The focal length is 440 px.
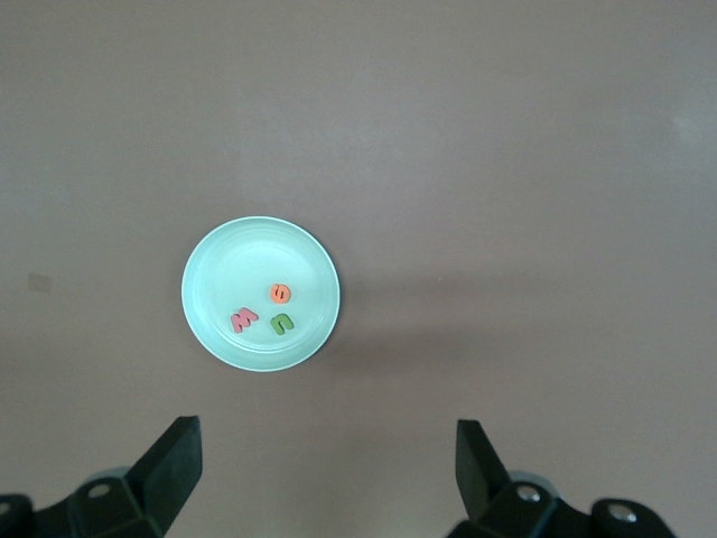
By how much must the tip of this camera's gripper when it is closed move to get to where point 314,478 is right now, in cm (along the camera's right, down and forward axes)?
(-5.5, 23.0, 43.9)

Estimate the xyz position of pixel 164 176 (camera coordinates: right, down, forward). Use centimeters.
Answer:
(-25.1, -12.0, 54.8)

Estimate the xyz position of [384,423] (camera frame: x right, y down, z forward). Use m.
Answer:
(0.032, 0.208, 0.590)

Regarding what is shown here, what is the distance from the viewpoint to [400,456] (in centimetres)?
59.6

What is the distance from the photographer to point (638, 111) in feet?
1.737

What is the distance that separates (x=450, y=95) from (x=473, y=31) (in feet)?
0.257

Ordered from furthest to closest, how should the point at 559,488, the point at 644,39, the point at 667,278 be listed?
1. the point at 559,488
2. the point at 667,278
3. the point at 644,39

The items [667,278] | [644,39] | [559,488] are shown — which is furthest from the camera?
[559,488]

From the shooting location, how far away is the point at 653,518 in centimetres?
9.5

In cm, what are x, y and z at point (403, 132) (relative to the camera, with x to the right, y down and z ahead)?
(5.3, -17.1, 53.7)

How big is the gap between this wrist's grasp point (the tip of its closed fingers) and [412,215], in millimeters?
415

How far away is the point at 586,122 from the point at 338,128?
306 mm

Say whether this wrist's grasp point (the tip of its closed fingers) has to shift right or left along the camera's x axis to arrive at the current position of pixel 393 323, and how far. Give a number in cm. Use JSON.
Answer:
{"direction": "right", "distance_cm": 5.3}

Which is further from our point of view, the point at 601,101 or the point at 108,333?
the point at 108,333

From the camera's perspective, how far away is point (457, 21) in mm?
517

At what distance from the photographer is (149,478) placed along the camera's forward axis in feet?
0.372

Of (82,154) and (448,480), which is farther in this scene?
(448,480)

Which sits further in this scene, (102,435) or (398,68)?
(102,435)

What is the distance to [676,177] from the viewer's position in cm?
54.0

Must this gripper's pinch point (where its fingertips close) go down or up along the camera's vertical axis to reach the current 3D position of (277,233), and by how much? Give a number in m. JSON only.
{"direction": "up", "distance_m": 0.107}

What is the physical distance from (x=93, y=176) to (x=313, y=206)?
0.283 metres

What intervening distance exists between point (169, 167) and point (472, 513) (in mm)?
541

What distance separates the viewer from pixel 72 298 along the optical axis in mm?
572

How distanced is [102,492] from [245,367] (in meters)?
0.471

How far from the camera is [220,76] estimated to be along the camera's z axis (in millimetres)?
529

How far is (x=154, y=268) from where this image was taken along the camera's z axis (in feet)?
1.855

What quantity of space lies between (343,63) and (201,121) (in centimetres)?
19.0
